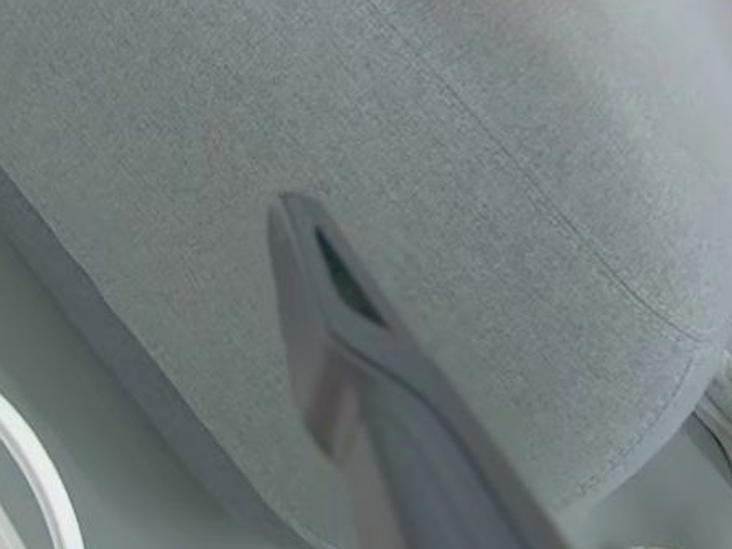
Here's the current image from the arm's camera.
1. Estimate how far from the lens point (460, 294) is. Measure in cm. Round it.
37 cm.
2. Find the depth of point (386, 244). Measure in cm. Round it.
Around 37 cm.
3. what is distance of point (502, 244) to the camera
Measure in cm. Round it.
37 cm.
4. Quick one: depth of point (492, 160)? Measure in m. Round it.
I'd estimate 0.37 m.
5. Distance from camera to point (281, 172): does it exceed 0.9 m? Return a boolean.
false
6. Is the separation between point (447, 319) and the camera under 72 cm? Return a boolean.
true
